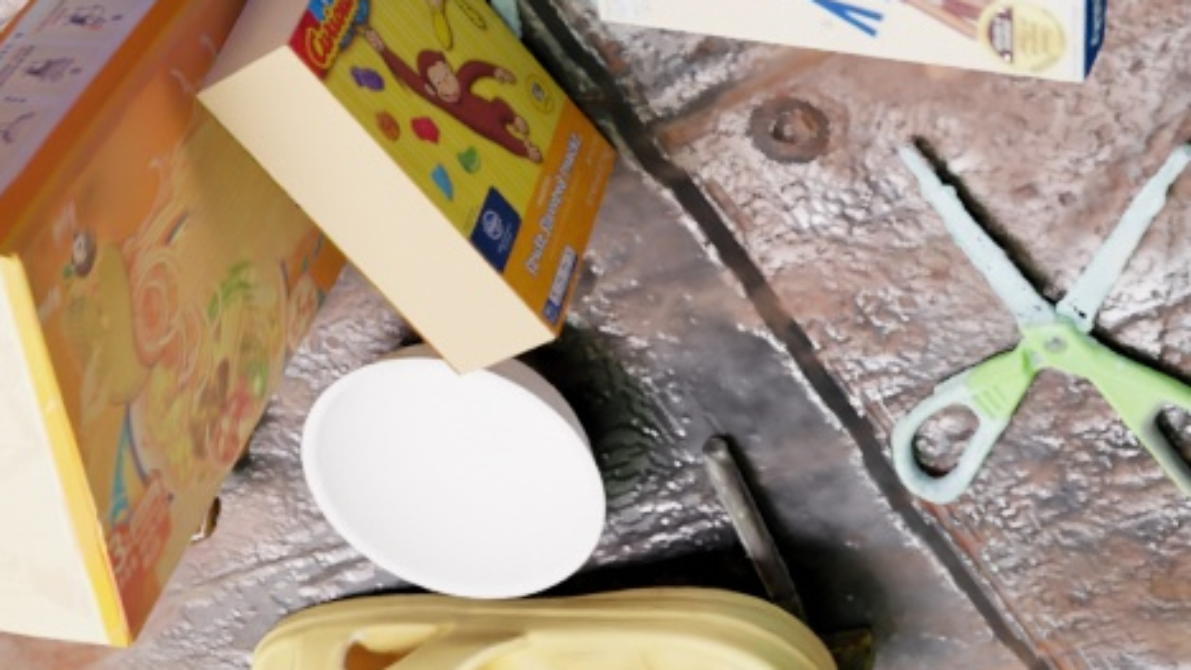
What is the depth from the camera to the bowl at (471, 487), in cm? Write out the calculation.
Edge pixels: (303, 472), (602, 474)
True size across the line of sight ≈ 10.7 cm
Size in pixels = sqrt((602 - 303)^2 + (474 - 472)^2) = 299 px
Focal length ≈ 2340 px
Distance from the camera = focal length * true size / size in pixels = 2340 * 10.7 / 299 = 83.7 cm
